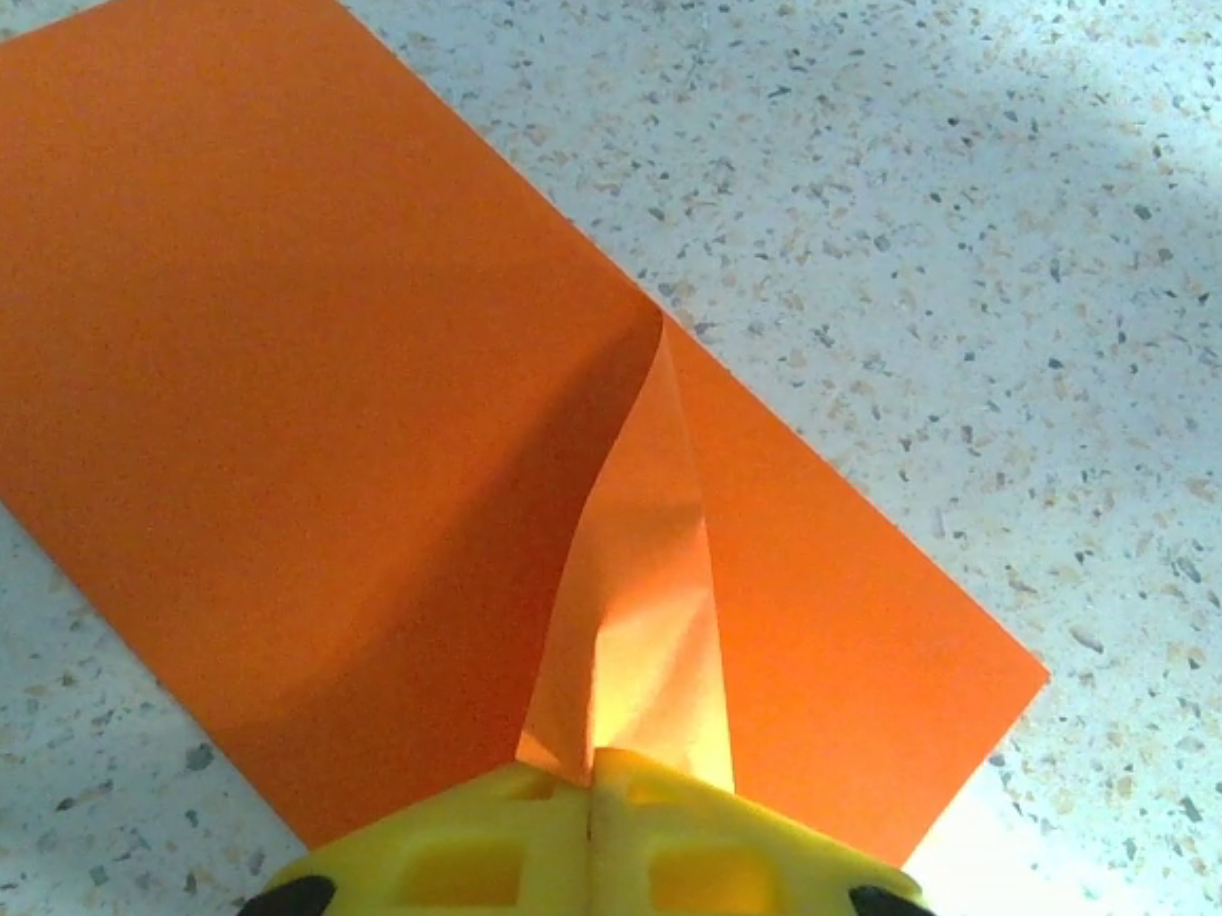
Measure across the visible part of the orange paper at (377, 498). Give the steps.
Physical size: about 9.8 cm
Edge pixels: (184, 704), (604, 259)
Apparent size = sqrt((604 - 184)^2 + (704 - 259)^2) = 612 px
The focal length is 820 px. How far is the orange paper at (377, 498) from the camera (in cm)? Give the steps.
Distance from the camera = focal length * physical size / apparent size = 820 * 9.8 / 612 = 13.1 cm
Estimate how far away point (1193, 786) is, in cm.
13.4
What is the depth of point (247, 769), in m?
0.113
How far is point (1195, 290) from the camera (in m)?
0.167
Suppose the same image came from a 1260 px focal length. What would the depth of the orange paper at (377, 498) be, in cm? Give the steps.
Distance from the camera = focal length * physical size / apparent size = 1260 * 9.8 / 612 = 20.2 cm
